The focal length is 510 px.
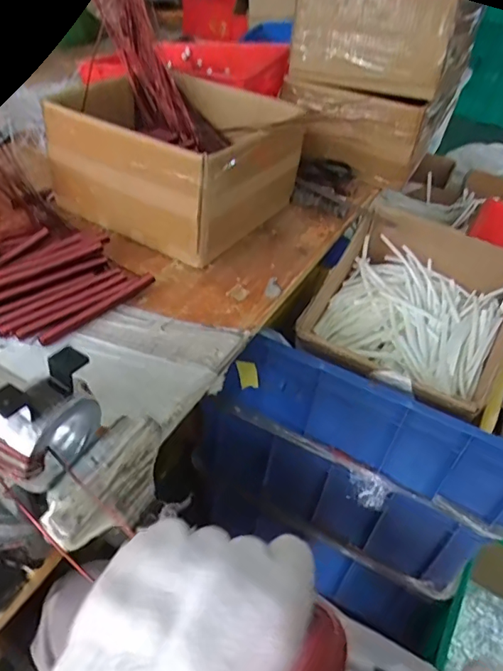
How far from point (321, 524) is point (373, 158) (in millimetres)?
792

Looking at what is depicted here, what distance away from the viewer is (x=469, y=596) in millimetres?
1252

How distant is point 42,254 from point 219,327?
0.902ft

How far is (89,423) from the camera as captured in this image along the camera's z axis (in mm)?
352

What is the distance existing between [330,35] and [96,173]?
0.53 metres

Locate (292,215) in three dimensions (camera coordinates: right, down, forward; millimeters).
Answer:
(78, -228, 963)

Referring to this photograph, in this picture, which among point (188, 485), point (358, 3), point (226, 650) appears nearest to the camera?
point (226, 650)

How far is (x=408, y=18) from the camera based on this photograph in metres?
0.86

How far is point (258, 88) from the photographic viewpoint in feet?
3.42

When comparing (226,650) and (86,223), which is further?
(86,223)

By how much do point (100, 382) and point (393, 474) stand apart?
1.746ft

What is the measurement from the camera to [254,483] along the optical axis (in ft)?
3.55

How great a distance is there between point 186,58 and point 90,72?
0.890 feet

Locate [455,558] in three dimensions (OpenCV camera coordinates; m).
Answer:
(0.378, 0.412, 0.935)

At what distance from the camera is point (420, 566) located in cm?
98.1

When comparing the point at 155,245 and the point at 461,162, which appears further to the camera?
the point at 461,162

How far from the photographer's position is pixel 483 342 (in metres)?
0.95

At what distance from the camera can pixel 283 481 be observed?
1.04m

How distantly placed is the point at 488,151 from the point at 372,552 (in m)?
2.12

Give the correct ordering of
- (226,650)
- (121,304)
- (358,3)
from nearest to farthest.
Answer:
(226,650), (121,304), (358,3)

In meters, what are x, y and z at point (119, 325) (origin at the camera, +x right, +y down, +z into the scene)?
(-0.174, -0.013, 0.668)

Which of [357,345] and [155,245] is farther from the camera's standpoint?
[357,345]

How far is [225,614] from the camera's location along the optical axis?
0.634 feet
